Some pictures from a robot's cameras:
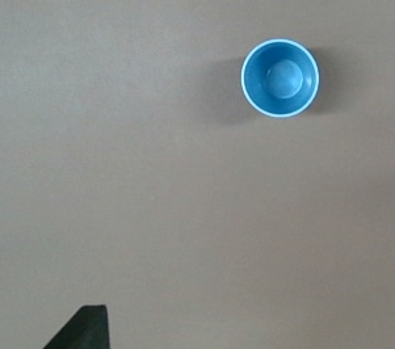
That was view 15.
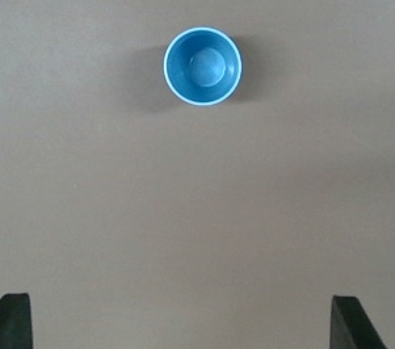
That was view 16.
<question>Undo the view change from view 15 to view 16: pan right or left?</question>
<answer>left</answer>
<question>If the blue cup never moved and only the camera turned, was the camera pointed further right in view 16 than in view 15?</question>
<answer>yes</answer>
